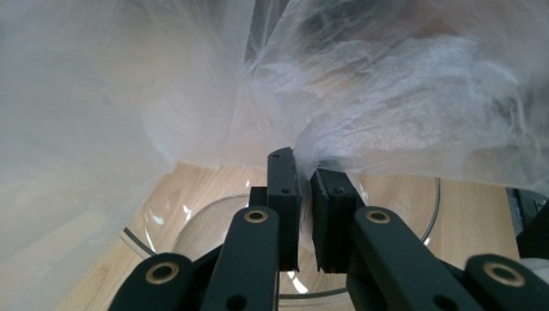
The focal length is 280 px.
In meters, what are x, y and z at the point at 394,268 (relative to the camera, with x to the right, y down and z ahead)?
(0.023, 0.022, 0.054)

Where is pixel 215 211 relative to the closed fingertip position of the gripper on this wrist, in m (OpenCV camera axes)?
(-0.069, 0.049, 0.168)

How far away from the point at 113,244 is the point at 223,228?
9.6 cm

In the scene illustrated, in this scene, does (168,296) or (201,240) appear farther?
(201,240)

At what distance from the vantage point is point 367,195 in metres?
0.325

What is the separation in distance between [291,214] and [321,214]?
1.1 centimetres

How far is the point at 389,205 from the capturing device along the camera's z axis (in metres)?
0.319

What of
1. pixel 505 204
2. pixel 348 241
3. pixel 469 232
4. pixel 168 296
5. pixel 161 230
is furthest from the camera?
pixel 505 204

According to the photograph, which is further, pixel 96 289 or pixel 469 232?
pixel 469 232

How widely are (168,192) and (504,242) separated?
36.2 cm

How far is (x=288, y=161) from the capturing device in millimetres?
101

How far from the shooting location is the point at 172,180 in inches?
11.83

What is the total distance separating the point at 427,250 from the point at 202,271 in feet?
0.163

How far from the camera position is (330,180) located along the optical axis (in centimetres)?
8.9

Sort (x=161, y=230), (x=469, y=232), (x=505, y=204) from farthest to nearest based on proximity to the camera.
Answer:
(x=505, y=204), (x=469, y=232), (x=161, y=230)

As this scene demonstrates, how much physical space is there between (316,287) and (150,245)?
0.495 feet

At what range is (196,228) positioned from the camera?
0.871ft

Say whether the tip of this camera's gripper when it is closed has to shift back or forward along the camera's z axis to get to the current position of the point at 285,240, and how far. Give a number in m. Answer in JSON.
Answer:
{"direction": "back", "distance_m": 0.033}

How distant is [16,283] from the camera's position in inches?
8.10

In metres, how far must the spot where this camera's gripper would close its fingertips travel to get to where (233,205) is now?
0.189

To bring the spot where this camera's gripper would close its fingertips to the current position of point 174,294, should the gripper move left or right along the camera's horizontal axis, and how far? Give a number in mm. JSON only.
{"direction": "left", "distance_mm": 28}

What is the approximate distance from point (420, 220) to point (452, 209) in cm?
5.0

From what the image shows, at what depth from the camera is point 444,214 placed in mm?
319

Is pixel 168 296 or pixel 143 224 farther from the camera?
pixel 143 224

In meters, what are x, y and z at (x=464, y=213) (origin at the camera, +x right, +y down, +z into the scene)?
(0.220, 0.067, 0.323)

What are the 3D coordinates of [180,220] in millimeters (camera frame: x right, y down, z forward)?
(-90, 62, 269)

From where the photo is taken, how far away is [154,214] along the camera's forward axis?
0.270 m
